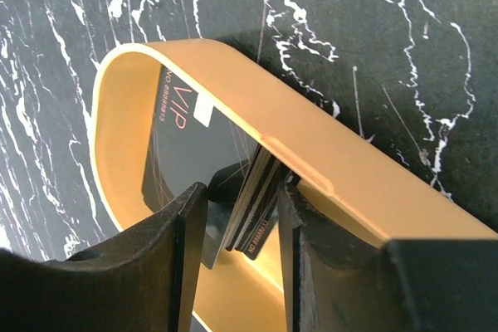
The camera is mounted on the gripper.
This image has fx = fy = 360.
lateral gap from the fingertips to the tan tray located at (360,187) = Right: 3.5 cm.
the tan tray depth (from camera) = 9.8 cm.
